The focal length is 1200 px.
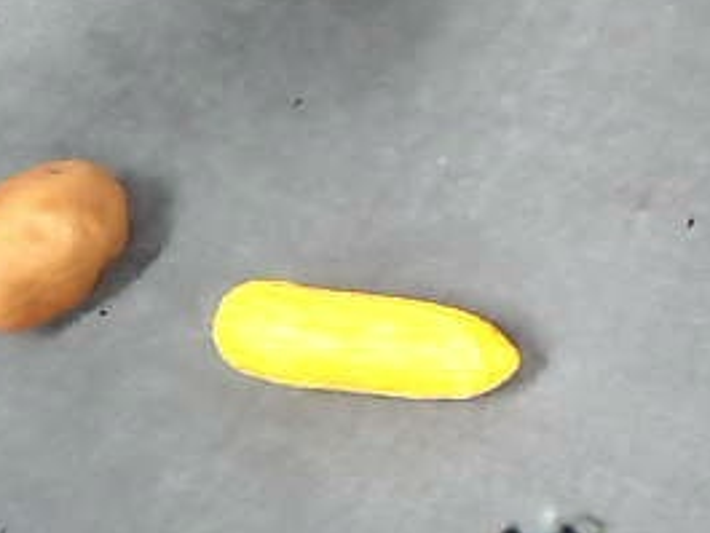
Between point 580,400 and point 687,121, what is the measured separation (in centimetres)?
14.4

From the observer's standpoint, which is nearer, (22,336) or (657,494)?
(657,494)

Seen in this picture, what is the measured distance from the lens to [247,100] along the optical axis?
0.637m

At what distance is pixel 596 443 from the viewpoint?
0.478 m

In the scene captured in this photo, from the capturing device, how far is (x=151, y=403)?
562 mm

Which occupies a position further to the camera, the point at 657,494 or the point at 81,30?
the point at 81,30

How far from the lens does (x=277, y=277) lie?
1.883ft

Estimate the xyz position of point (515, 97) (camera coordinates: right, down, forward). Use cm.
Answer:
(7.7, -8.2, 58.1)

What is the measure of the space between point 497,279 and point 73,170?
204mm

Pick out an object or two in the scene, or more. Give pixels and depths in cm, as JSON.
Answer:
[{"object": "matte brown potato", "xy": [28, 245], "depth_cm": 56.3}]

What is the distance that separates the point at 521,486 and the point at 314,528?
0.289 ft

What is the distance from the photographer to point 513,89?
1.912 ft

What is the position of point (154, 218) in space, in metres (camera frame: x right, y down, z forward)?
(-0.097, -0.023, 0.617)

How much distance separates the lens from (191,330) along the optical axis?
22.63 inches

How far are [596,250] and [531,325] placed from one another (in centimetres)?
4.5

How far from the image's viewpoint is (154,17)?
0.689m

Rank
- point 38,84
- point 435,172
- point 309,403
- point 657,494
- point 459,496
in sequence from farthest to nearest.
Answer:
1. point 38,84
2. point 435,172
3. point 309,403
4. point 459,496
5. point 657,494

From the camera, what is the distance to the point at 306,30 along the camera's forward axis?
2.124ft
